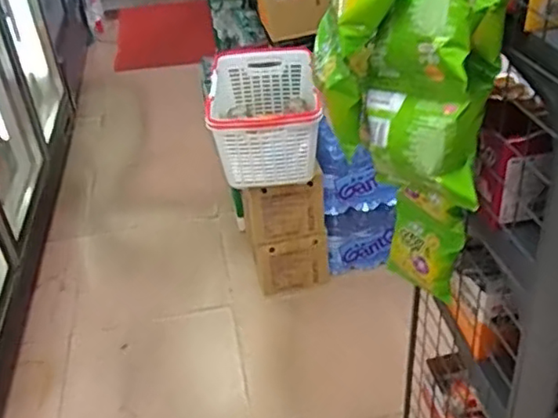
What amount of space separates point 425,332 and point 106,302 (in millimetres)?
1229

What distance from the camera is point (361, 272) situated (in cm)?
203.9

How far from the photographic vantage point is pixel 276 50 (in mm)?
1967

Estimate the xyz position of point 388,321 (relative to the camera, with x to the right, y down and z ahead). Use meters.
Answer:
(0.313, 0.319, 1.798)

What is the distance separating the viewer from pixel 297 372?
176.6 centimetres

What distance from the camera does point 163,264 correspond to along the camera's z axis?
2.17 m

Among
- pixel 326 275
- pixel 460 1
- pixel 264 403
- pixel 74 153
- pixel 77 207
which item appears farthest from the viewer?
pixel 74 153

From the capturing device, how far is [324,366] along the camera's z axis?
1.76 m

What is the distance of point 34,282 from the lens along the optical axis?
2043 mm

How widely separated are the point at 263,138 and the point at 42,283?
36.62 inches

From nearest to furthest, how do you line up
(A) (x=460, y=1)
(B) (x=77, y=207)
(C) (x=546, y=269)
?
(A) (x=460, y=1) → (C) (x=546, y=269) → (B) (x=77, y=207)

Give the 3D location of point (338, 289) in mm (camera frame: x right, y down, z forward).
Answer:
(189, 249, 1967)

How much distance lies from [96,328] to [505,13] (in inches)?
64.47

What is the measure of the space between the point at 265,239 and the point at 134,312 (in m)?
0.48

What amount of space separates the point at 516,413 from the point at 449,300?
0.19 meters

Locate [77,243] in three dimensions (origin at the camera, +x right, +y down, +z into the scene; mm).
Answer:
(-722, 120, 2291)

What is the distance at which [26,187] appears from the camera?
7.212 feet

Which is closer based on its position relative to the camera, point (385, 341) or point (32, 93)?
point (385, 341)

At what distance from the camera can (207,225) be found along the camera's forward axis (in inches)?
90.87

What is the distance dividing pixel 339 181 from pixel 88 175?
3.909ft

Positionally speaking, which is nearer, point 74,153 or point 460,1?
point 460,1

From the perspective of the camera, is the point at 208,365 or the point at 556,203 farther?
the point at 208,365

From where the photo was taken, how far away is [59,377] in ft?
5.94
